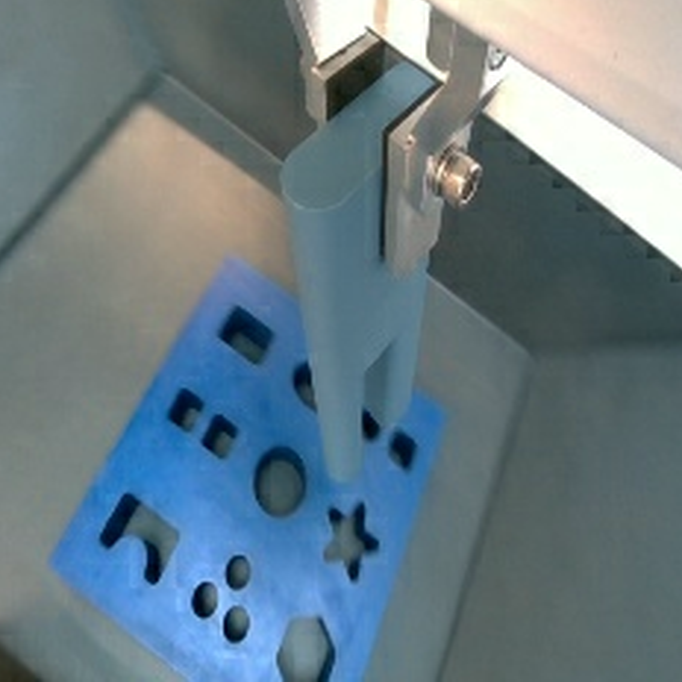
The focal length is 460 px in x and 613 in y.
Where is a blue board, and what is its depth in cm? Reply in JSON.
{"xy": [216, 530], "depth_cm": 34.8}
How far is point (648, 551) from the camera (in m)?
0.345
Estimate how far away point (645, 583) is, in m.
0.335
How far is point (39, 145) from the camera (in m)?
0.447
